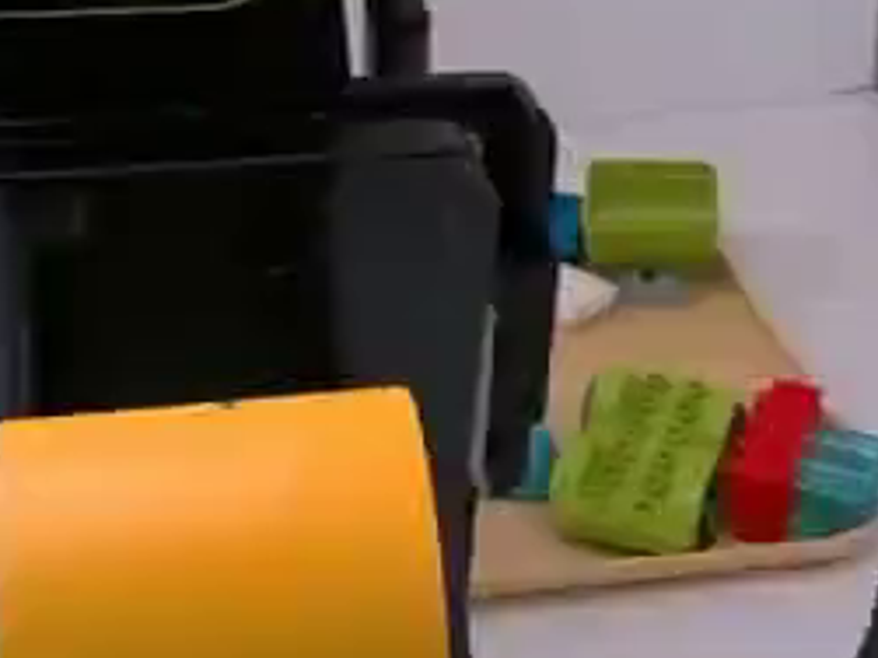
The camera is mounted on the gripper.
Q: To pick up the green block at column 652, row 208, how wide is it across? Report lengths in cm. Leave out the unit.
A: 6.3
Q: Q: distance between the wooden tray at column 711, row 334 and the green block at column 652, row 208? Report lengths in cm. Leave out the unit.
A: 6.7
